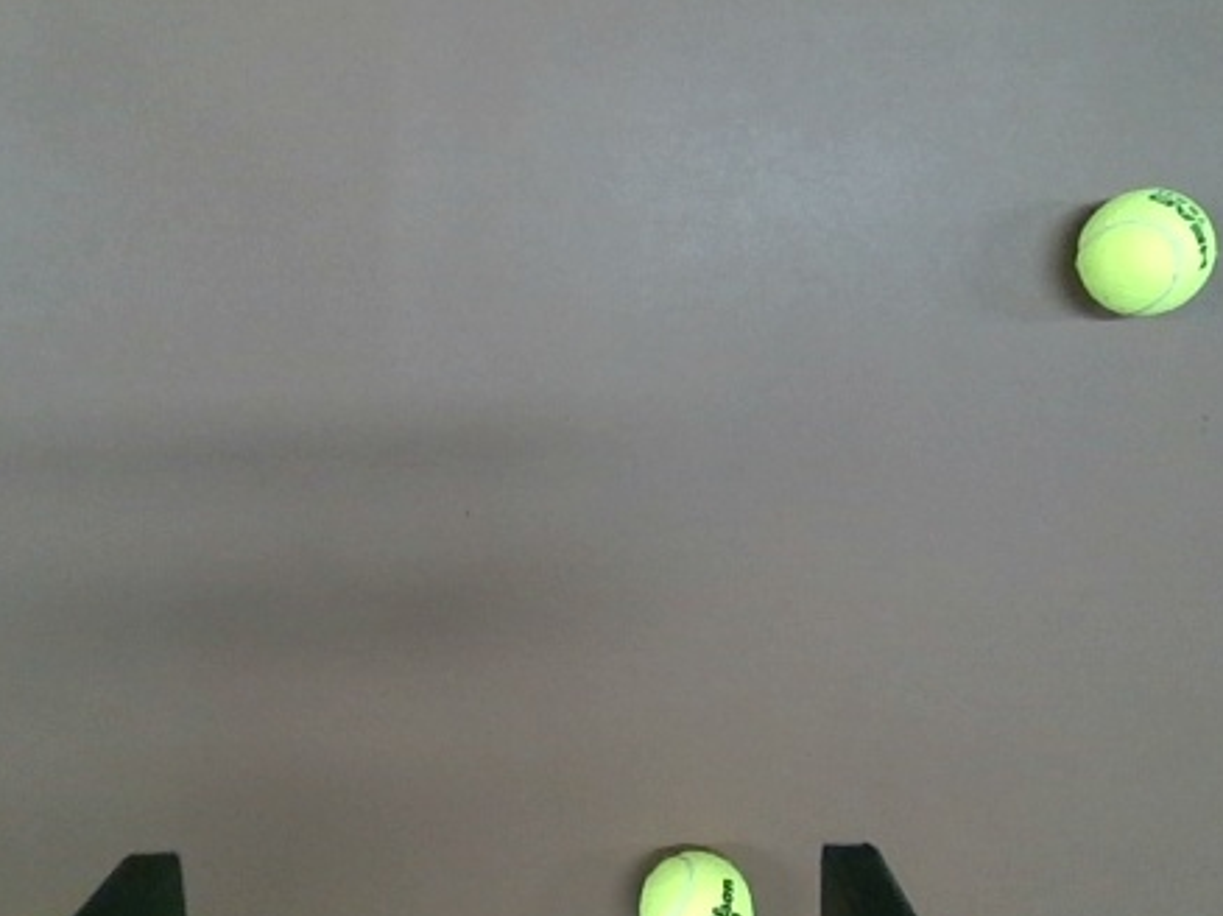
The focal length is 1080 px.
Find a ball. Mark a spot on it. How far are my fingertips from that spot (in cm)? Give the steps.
Where the fingertips would meet: at (505, 864), depth ≈ 16.4 cm
Ball: at (1149, 249), depth ≈ 55.1 cm
Ahead = object depth − fingertip depth = 55.1 − 16.4 = 38.7 cm
Right of the fingertips ≈ 30.5 cm
Down from the fingertips ≈ -17.3 cm
Total distance = √(ahead² + right² + down²) = √(38.7² + 30.5² + (-17.3)²) = 52.2 cm
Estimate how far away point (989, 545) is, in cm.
63.7
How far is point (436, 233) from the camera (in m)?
0.61
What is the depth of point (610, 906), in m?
0.69
